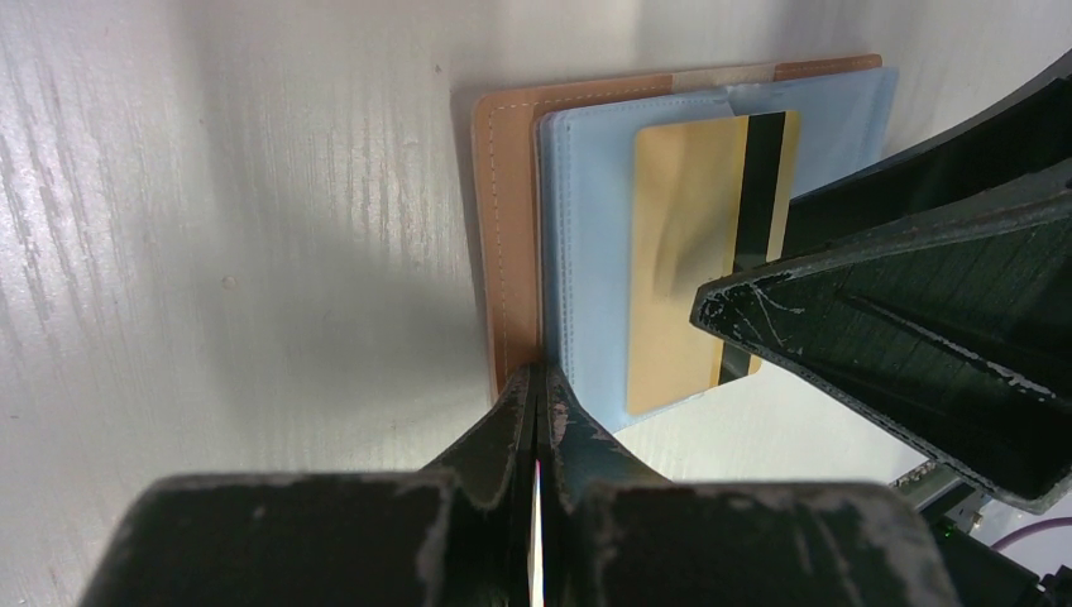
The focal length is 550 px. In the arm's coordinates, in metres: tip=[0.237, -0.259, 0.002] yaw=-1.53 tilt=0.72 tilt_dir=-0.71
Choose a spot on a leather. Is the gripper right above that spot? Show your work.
Leather: pixel (507, 113)
Going straight down, the gripper lands at: (527, 364)
Gap right in the image ≈ -0.006 m
Gap up in the image ≈ 0.067 m
Image right, in the arm's axes = (cos(yaw), sin(yaw)) = (cos(-1.53), sin(-1.53)) = (0.041, -0.999)
Image up, in the arm's axes = (-sin(yaw), cos(yaw)) = (0.999, 0.041)
Move = gap right × image right + gap up × image up = -0.006 × (0.041, -0.999) + 0.067 × (0.999, 0.041) = (0.067, 0.009) m
Goal = tip + move = (0.237, -0.259) + (0.067, 0.009) = (0.304, -0.250) m
Length of the move = √(0.067² + 0.009²) = 0.068 m
Lined up (within 0.02 m)? 0.068 ≥ 0.02, so no
